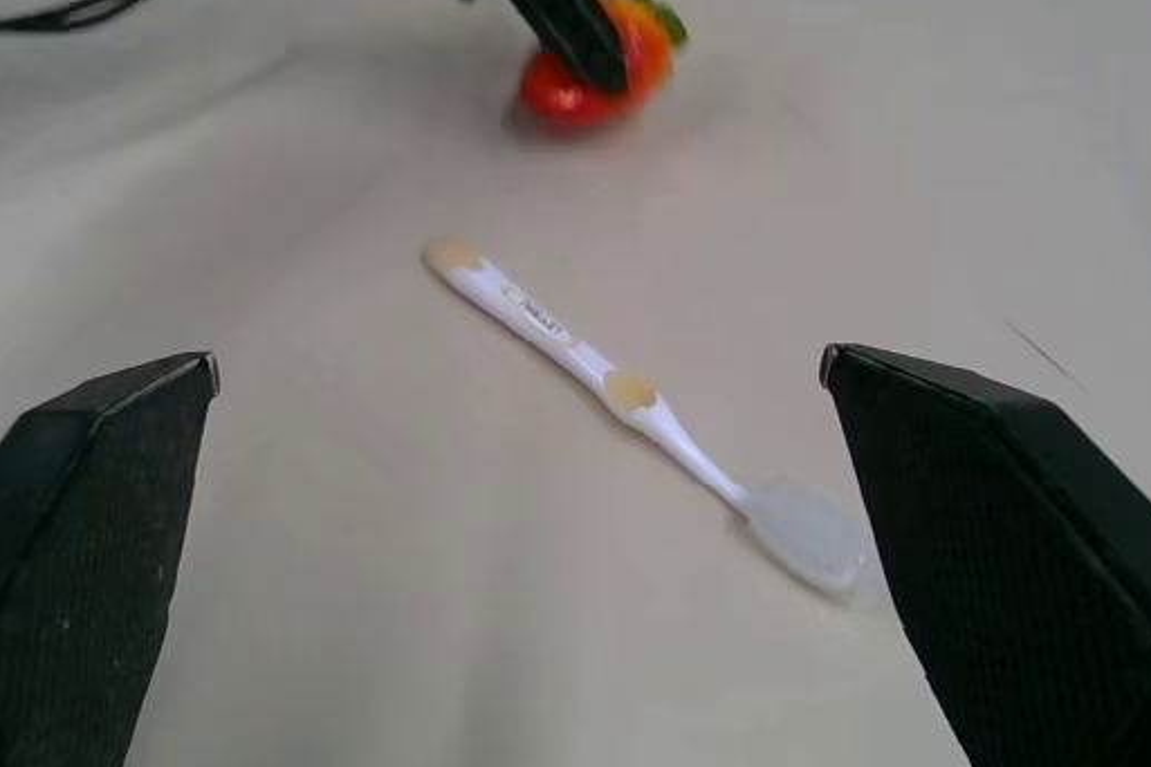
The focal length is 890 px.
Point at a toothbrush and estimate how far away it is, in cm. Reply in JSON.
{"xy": [802, 530], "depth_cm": 24.7}
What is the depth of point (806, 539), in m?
0.245
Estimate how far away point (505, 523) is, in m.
0.246
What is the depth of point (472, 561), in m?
0.236
